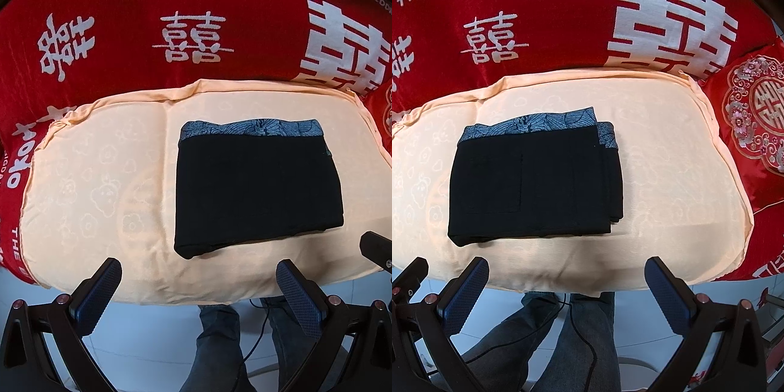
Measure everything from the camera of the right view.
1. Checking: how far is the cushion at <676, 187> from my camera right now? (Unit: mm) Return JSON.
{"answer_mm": 330}
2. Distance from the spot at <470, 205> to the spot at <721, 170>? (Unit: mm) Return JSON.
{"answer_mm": 505}
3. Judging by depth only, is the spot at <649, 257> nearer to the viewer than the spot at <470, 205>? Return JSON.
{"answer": false}
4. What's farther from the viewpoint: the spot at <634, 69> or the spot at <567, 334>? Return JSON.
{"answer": "spot at <634, 69>"}
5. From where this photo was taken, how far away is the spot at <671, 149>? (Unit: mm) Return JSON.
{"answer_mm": 348}
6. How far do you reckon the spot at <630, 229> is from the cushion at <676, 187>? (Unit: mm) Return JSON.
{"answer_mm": 123}
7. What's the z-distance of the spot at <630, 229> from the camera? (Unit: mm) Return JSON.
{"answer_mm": 316}
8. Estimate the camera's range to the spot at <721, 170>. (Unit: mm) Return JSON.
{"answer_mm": 341}
